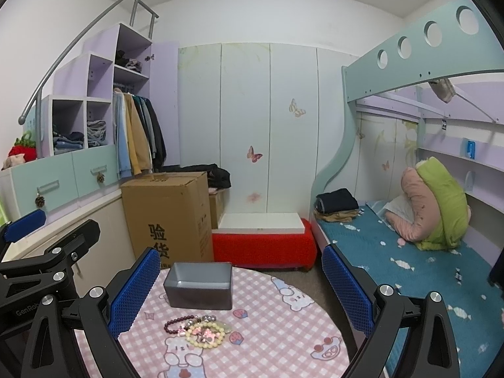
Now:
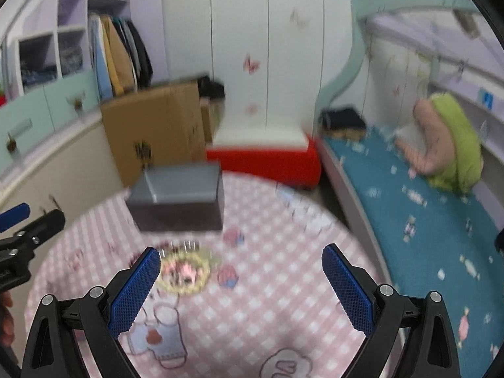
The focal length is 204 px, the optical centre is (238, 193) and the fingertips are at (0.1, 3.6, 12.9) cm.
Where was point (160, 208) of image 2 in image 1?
[186, 291]
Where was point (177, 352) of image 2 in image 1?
out of view
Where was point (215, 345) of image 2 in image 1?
[228, 377]
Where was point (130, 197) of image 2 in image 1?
[165, 281]
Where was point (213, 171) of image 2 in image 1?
[226, 268]
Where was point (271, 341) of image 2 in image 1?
[265, 375]
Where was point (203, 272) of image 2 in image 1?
[220, 335]
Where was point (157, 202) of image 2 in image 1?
[183, 286]
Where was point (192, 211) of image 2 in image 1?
[212, 296]
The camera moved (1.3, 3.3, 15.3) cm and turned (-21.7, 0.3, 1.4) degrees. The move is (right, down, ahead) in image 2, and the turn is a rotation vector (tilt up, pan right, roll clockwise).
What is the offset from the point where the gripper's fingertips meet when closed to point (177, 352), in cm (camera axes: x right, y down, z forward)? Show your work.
Match in image 1: out of view, so can't triangulate
Depth: about 16.9 cm
Right of the camera: about -6.9 cm
Down from the camera: about 17.9 cm
Offset = (right, down, depth) - fingertips = (-6.9, 17.9, 16.9) - (0.1, 3.6, 12.9) = (-7.0, 14.3, 4.0) cm
Between the fingers? no
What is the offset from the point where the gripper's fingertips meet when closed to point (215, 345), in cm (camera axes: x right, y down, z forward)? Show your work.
Match in image 1: (228, 377)
Lens distortion: too large to triangulate
Depth: about 17.9 cm
Right of the camera: about -2.6 cm
Down from the camera: about 16.8 cm
Offset = (right, down, depth) - fingertips = (-2.6, 16.8, 17.9) - (0.1, 3.6, 12.9) = (-2.7, 13.2, 5.0) cm
Between the fingers? no
